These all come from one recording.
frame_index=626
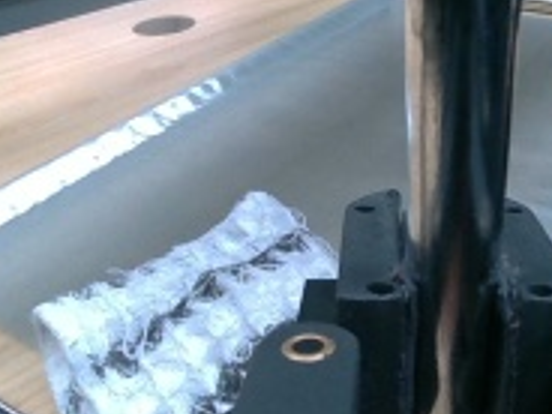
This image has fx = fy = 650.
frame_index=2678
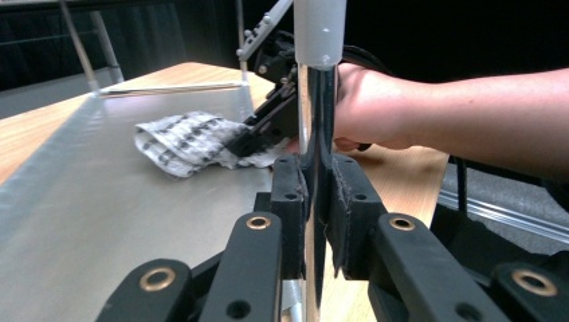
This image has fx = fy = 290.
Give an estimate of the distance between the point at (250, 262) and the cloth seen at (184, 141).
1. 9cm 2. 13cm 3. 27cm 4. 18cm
3.
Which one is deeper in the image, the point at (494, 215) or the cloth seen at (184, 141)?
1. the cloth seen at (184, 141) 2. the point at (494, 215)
2.
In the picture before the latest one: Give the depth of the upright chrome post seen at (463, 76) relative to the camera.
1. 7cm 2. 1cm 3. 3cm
1.
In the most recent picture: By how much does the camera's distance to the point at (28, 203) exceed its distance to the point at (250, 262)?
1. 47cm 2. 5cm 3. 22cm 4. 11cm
3.
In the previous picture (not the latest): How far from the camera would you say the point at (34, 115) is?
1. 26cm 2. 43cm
2.
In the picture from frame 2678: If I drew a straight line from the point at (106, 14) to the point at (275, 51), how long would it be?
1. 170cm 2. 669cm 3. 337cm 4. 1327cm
1.
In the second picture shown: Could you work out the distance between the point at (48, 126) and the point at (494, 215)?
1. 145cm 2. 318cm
1.
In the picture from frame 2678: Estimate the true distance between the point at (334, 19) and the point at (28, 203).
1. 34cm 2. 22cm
1.
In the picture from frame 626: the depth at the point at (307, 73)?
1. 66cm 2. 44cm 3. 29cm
2.
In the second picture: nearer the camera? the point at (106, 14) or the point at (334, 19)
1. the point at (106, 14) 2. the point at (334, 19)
2.
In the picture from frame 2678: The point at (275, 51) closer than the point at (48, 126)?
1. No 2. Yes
2.
